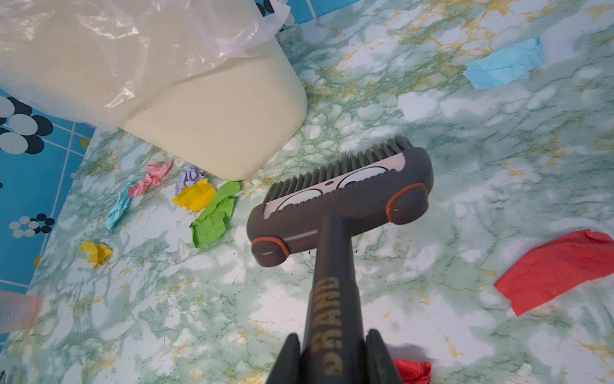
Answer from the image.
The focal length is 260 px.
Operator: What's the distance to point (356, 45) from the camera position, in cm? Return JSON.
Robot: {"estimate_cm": 40.0}
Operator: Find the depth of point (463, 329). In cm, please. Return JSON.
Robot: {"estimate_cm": 21.7}
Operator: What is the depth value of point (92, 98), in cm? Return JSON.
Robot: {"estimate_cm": 23.3}
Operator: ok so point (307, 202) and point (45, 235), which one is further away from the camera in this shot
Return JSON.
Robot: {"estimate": "point (45, 235)"}
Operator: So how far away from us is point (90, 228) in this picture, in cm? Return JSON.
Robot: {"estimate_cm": 57.0}
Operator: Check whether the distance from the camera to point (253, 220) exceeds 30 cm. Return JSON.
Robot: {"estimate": false}
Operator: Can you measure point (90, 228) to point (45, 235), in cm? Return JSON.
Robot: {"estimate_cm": 24.6}
